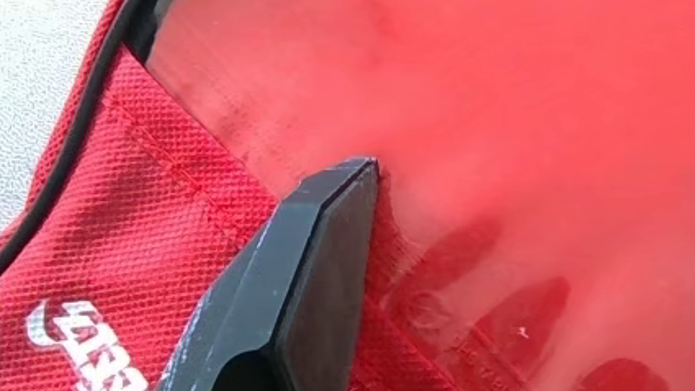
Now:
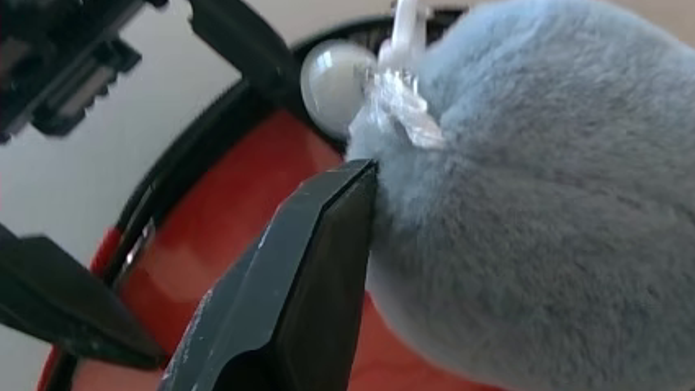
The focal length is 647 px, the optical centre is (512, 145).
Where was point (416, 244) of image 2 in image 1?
moved
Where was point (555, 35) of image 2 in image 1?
out of view
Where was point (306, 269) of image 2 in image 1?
on the gripper
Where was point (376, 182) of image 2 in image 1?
on the gripper
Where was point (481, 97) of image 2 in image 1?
out of view
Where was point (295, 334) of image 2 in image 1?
on the gripper
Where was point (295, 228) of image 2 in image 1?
on the gripper
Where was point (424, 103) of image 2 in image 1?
out of view
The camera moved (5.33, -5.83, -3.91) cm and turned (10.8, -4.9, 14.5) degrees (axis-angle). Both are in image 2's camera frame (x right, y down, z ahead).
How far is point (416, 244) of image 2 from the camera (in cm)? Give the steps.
Match in image 1: it moved, so can't triangulate
Depth ≈ 11.3 cm
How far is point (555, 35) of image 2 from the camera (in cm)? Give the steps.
Match in image 1: out of view, so can't triangulate
Depth ≈ 12.1 cm
